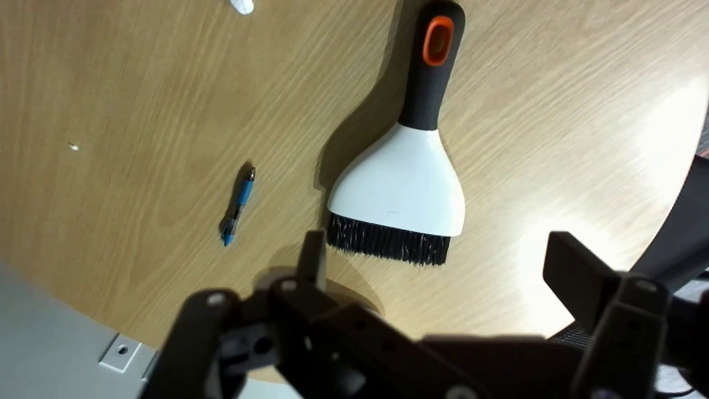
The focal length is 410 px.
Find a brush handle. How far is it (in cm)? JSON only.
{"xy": [441, 17], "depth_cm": 30.2}
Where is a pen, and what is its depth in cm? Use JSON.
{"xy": [227, 234], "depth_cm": 51.9}
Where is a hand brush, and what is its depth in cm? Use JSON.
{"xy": [397, 201], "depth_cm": 44.4}
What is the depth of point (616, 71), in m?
0.339
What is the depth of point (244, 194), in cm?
46.9
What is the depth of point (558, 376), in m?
0.084
